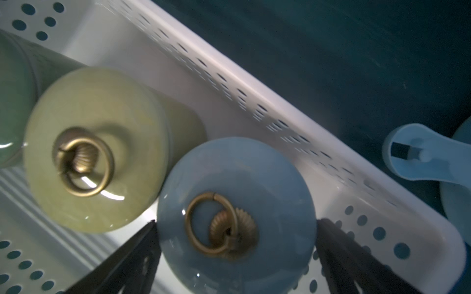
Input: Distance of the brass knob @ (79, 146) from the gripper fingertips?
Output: Approximately 87mm.
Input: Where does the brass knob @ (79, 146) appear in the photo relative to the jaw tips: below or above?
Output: Above.
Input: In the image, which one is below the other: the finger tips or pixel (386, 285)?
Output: Pixel (386, 285).
